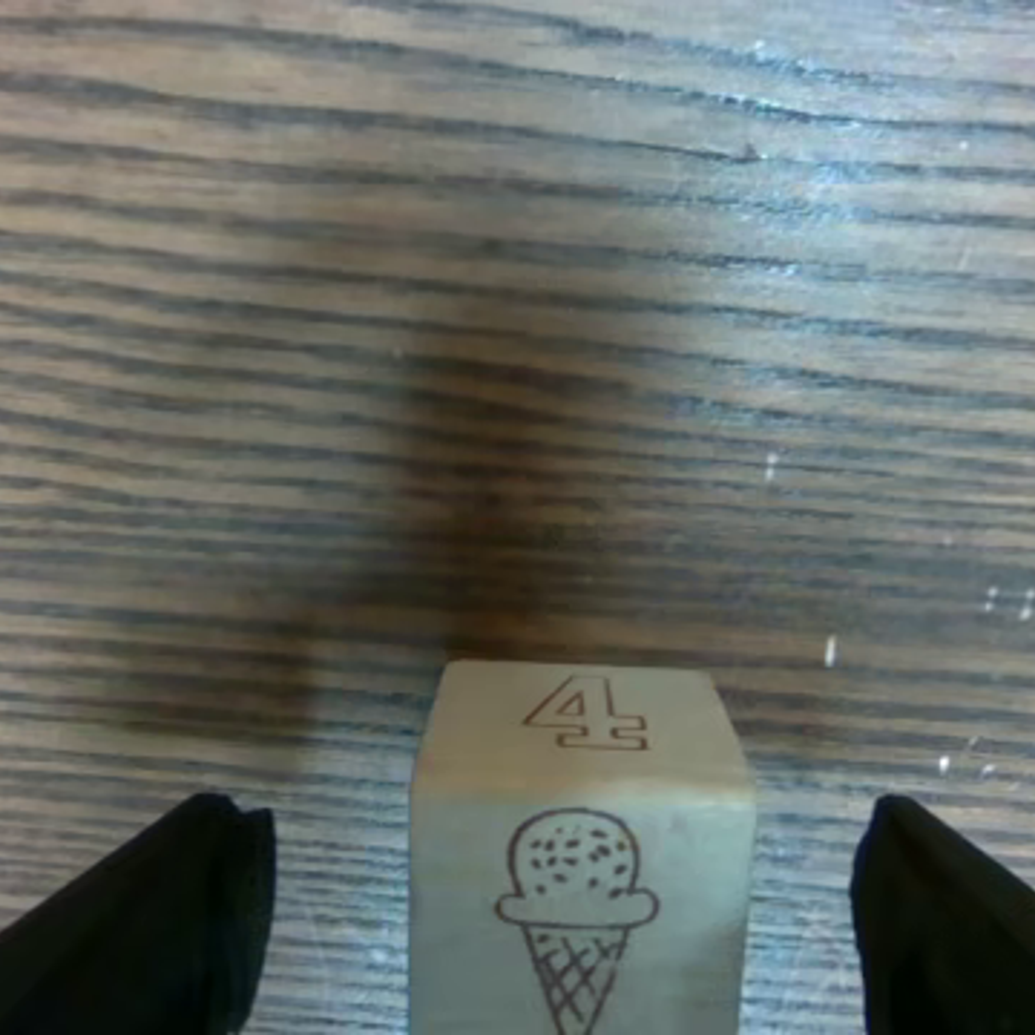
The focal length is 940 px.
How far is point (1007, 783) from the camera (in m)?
0.11
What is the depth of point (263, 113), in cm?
9.8
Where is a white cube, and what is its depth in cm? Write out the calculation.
Position in the image: (579, 780)
Opposite edges: (412, 848), (751, 848)
Apparent size = 751 - 412 = 339 px
True size ~ 2.9 cm
Depth = focal length * true size / apparent size = 940 * 2.9 / 339 = 8.0 cm
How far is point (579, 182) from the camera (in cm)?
9.8
